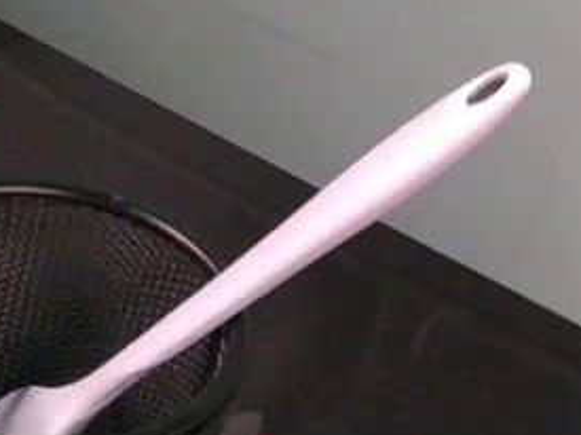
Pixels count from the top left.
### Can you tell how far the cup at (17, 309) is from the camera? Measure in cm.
That's 23.3 cm.

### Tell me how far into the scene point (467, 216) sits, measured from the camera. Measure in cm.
Roughly 77.7 cm.

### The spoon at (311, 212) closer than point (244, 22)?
Yep.

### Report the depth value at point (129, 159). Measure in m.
0.424 m, roughly.

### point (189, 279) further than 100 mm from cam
Yep.

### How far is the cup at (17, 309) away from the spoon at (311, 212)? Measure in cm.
They're about 9.0 cm apart.

